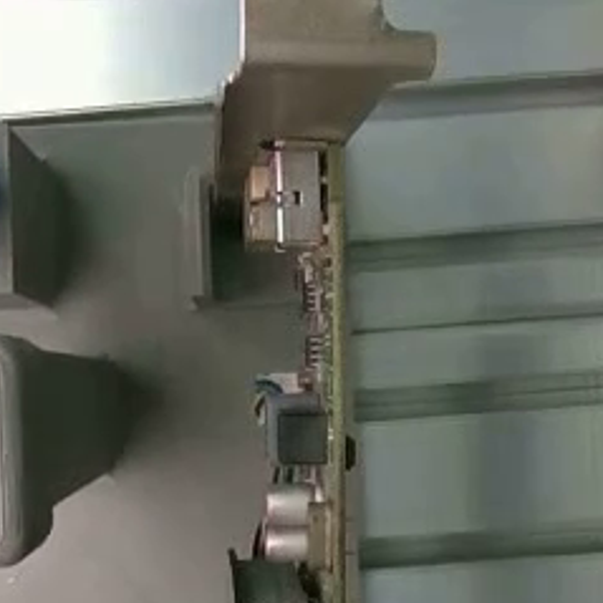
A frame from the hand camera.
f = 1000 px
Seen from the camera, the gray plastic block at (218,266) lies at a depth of 24.8 centimeters.
